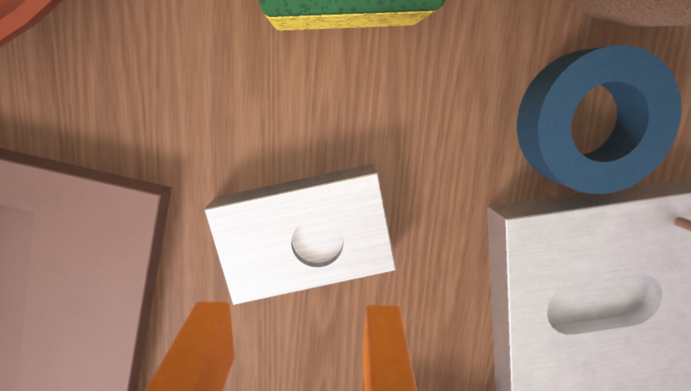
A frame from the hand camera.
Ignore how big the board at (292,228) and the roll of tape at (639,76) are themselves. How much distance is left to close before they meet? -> approx. 6.6 cm
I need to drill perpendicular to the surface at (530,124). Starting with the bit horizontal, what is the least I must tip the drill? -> approx. 0 deg
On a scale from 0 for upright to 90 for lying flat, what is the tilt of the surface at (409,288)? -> approx. 90 deg
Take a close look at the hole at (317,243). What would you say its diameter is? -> approx. 2.2 cm
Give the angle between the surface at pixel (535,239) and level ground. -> approx. 0 deg
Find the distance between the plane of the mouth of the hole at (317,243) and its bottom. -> approx. 0.5 cm
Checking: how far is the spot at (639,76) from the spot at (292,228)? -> approx. 14.9 cm
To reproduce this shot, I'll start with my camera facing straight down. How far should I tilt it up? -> approx. 15 deg
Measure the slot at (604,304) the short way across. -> approx. 2.6 cm
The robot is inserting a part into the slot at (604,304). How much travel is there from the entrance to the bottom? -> approx. 0.8 cm
